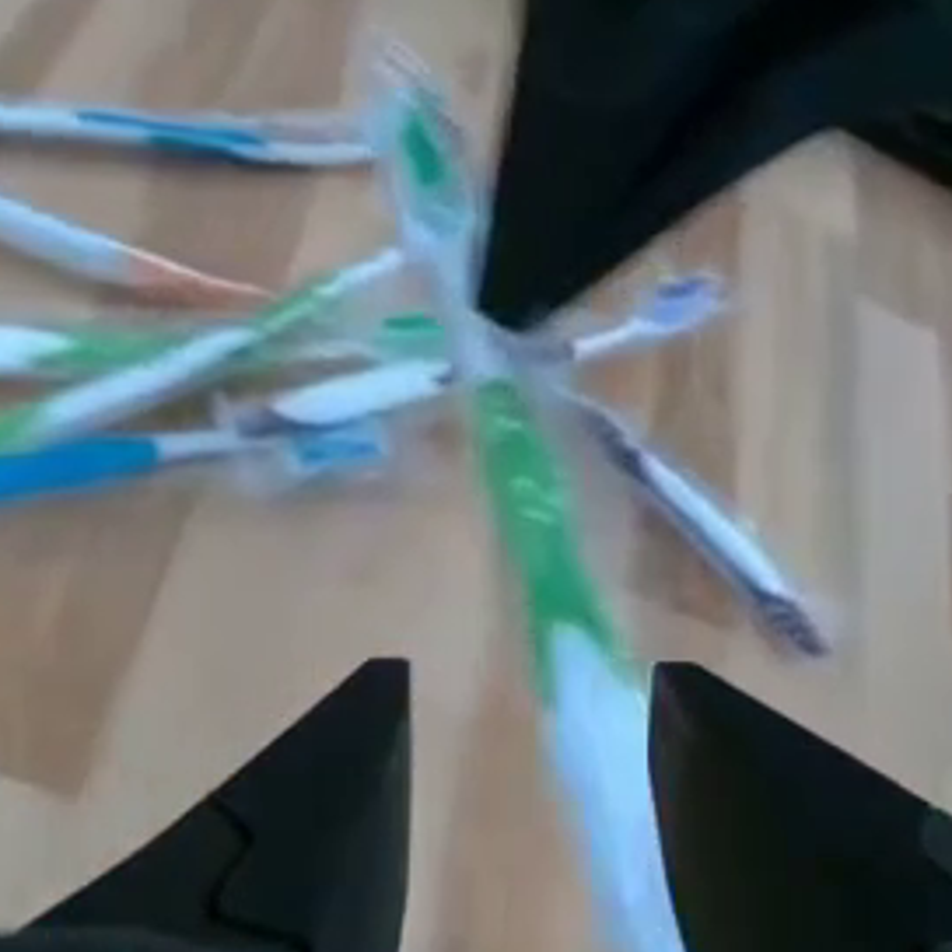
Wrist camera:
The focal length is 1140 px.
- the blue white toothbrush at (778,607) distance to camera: 360 millimeters.
